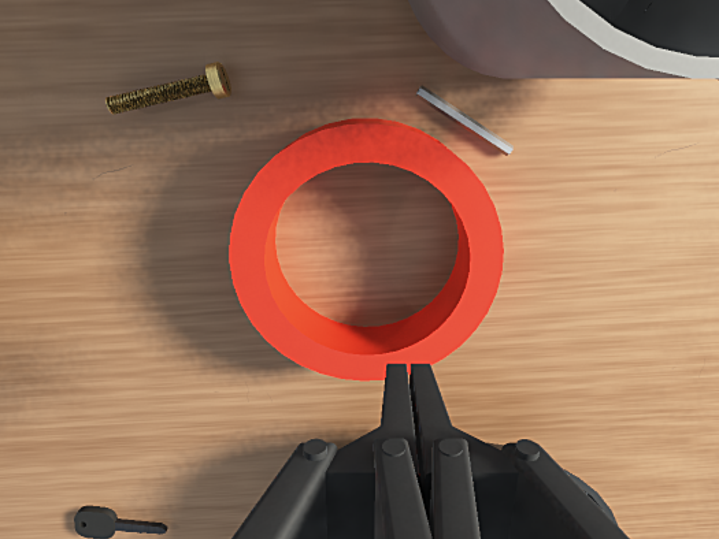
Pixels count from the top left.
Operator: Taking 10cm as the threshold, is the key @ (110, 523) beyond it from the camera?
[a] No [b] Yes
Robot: b
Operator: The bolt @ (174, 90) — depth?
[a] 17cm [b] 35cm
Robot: a
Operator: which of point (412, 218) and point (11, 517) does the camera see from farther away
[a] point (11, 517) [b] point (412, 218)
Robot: a
